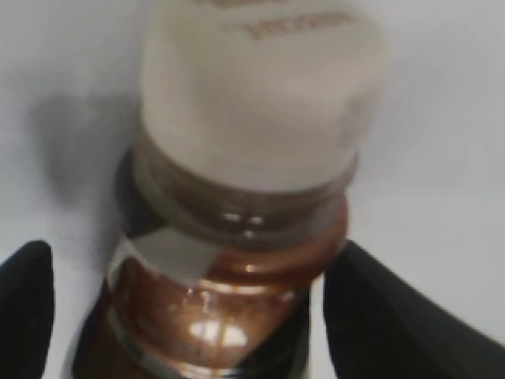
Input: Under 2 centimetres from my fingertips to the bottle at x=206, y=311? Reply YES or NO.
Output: NO
